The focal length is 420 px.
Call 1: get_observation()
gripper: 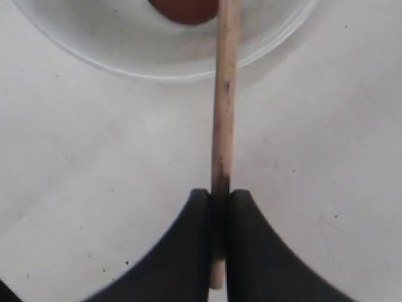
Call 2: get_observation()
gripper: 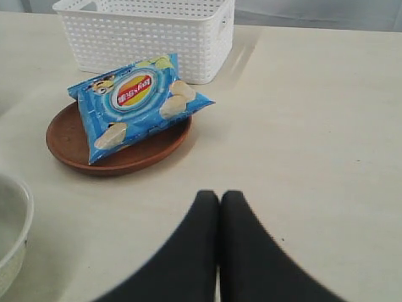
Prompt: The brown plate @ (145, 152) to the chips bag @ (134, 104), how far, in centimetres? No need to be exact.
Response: Approx. 5 cm

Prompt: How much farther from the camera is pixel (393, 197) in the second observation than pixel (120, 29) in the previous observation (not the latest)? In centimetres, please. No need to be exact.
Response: 18 cm

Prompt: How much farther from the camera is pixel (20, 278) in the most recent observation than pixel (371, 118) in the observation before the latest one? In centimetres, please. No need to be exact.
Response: 12 cm

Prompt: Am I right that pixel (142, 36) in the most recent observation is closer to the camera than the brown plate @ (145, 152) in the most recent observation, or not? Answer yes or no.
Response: No

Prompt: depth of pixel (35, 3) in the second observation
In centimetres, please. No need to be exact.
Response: Approx. 112 cm

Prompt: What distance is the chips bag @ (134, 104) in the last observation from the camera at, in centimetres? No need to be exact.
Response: Approx. 42 cm

